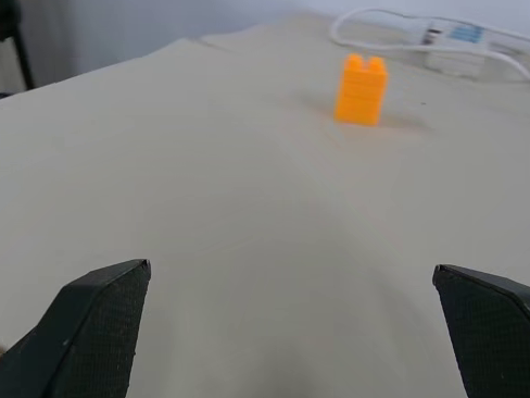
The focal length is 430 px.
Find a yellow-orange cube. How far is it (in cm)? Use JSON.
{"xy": [363, 89], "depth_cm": 30.3}
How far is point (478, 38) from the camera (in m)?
0.52
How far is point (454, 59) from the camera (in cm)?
48.0
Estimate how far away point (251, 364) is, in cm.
14.3
